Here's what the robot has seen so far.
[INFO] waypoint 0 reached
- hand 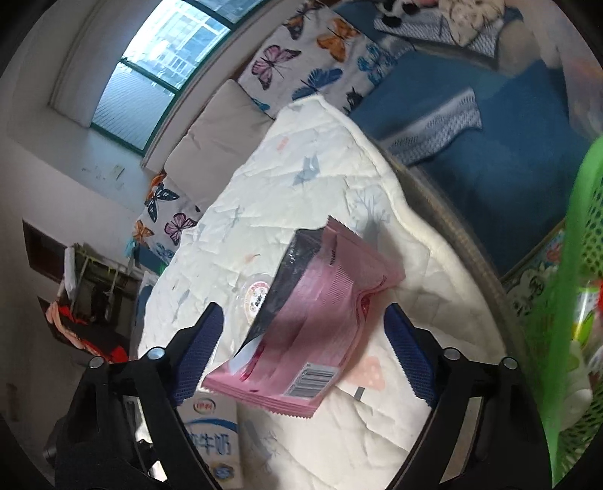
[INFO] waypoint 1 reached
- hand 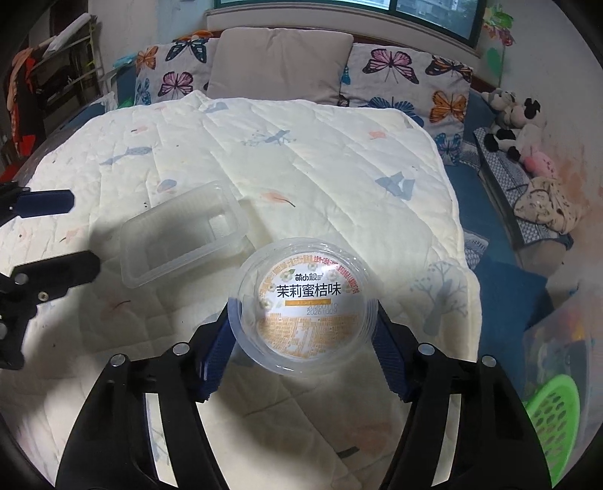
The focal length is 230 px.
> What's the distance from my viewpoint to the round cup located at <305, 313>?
Estimated at 10.6 centimeters.
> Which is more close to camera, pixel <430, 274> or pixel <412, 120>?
That would be pixel <430, 274>.
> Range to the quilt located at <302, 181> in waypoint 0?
25.9 centimeters or so.
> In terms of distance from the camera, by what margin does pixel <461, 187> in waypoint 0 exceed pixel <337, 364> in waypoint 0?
My estimate is 28.8 centimeters.
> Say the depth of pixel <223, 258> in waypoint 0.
That's 32.7 centimeters.
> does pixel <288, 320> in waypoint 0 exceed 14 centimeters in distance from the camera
no
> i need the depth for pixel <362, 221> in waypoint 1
That's 18.0 centimeters.
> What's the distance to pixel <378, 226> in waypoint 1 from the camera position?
It's about 17.8 centimeters away.
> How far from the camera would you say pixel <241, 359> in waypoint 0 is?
10.4 centimeters from the camera.
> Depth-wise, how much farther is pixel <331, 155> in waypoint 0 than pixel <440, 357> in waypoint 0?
By about 17.2 centimeters.
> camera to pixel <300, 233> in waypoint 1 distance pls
Pixel <300, 233> in waypoint 1 sits about 16.8 centimeters away.
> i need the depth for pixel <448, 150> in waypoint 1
It's 79.2 centimeters away.
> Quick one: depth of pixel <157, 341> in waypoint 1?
11.4 centimeters.
